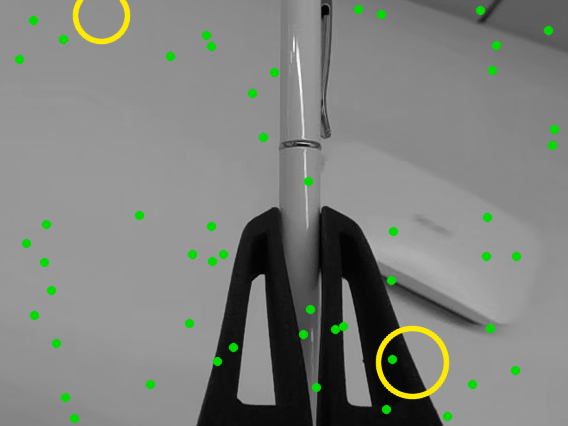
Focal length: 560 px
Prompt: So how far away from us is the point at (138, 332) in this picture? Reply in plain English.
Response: 0.292 m from the camera.

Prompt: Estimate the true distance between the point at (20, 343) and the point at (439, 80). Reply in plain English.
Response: Looks like 0.315 m.

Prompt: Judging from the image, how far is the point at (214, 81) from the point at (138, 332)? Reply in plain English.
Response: Roughly 0.169 m in a straight line.

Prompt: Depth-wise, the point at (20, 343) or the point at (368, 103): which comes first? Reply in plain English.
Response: The point at (20, 343) sits closer.

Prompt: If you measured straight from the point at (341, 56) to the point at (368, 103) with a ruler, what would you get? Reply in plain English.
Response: Close to 0.040 m.

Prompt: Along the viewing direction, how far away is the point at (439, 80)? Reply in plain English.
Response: Depth: 0.399 m.

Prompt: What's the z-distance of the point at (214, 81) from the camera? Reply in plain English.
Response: The depth is 0.365 m.

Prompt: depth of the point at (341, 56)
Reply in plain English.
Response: 0.391 m, roughly.

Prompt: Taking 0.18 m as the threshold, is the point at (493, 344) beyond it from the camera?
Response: Yes

